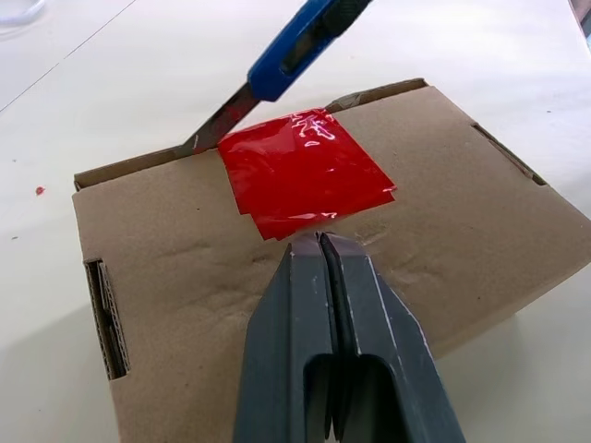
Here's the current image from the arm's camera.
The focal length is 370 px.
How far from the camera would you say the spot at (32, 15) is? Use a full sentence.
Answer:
The distance between the lens and the spot at (32, 15) is 34.4cm.
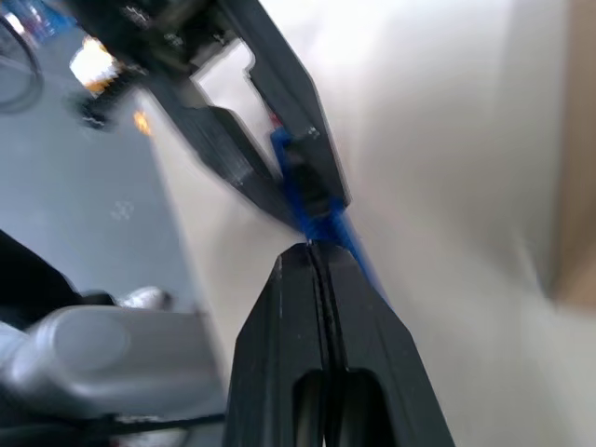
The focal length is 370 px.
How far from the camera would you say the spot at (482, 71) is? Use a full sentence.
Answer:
The distance between the lens and the spot at (482, 71) is 15.4cm.
